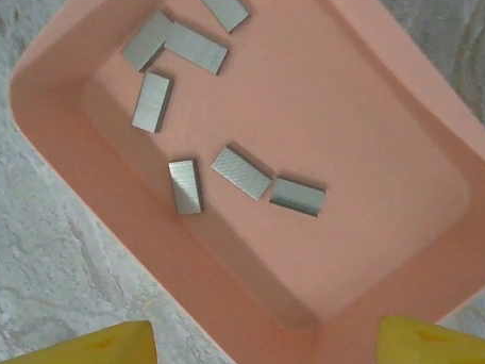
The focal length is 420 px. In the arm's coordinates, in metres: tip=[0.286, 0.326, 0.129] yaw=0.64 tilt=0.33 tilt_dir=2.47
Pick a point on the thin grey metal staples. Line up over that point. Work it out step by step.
Thin grey metal staples: at (240, 173)
Where the gripper would land: (284, 226)
Error right in the image ≈ -0.019 m
Error up in the image ≈ 0.026 m
Image right, in the arm's axes = (cos(yaw), sin(yaw)) = (cos(0.64), sin(0.64)) = (0.802, 0.597)
Image up, in the arm's axes = (-sin(yaw), cos(yaw)) = (-0.597, 0.802)
Move = error right × image right + error up × image up = -0.019 × (0.802, 0.597) + 0.026 × (-0.597, 0.802) = (-0.031, 0.010) m
Goal = tip + move = (0.286, 0.326) + (-0.031, 0.010) = (0.255, 0.336) m
Length of the move = √((-0.031)² + 0.010²) = 0.033 m
Lined up before the move (within 0.02 m)? 0.033 ≥ 0.02, so no
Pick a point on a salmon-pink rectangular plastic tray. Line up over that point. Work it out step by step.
Salmon-pink rectangular plastic tray: at (366, 169)
Where the gripper would land: (284, 226)
Error right in the image ≈ 0.038 m
Error up in the image ≈ 0.026 m
Image right, in the arm's axes = (cos(yaw), sin(yaw)) = (cos(0.64), sin(0.64)) = (0.802, 0.597)
Image up, in the arm's axes = (-sin(yaw), cos(yaw)) = (-0.597, 0.802)
Move = error right × image right + error up × image up = 0.038 × (0.802, 0.597) + 0.026 × (-0.597, 0.802) = (0.015, 0.044) m
Goal = tip + move = (0.286, 0.326) + (0.015, 0.044) = (0.301, 0.370) m
Length of the move = √(0.015² + 0.044²) = 0.046 m
Lined up before the move (within 0.02 m)? 0.046 ≥ 0.02, so no
